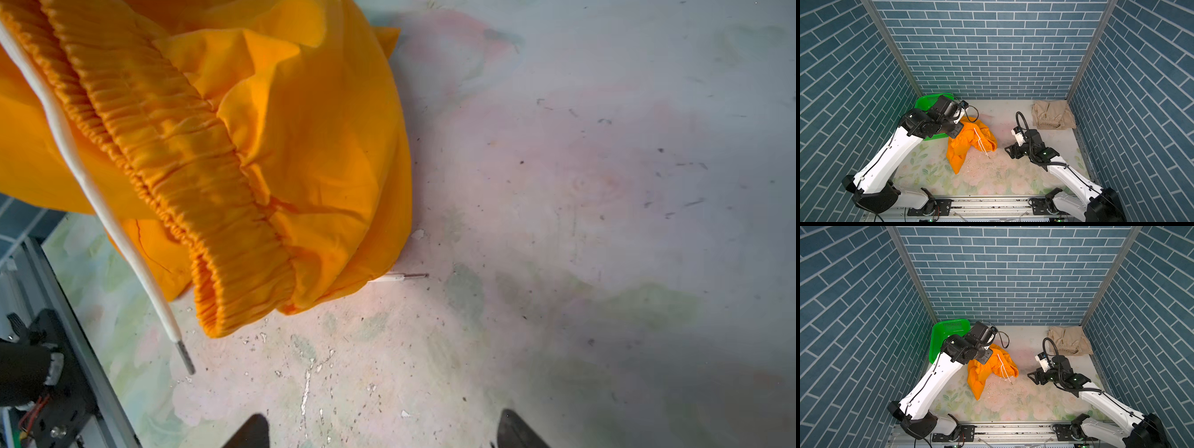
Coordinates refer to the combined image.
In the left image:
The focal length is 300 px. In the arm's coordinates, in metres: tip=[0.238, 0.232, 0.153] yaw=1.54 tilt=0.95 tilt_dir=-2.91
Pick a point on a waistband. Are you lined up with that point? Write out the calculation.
Waistband: at (184, 162)
Spot straight below the gripper: (439, 412)
Gap right in the image ~ -0.069 m
Gap up in the image ~ 0.088 m
Image right, in the arm's axes = (cos(yaw), sin(yaw)) = (cos(1.54), sin(1.54)) = (0.031, 1.000)
Image up, in the arm's axes = (-sin(yaw), cos(yaw)) = (-1.000, 0.031)
Move = gap right * image right + gap up * image up = -0.069 * (0.031, 1.000) + 0.088 * (-1.000, 0.031) = (-0.090, -0.066) m
New position = tip + move = (0.238, 0.232) + (-0.090, -0.066) = (0.148, 0.166) m
Distance to move = sqrt((-0.090)**2 + (-0.066)**2) = 0.112 m
Lined up (within 0.02 m)? 0.112 >= 0.02, so no
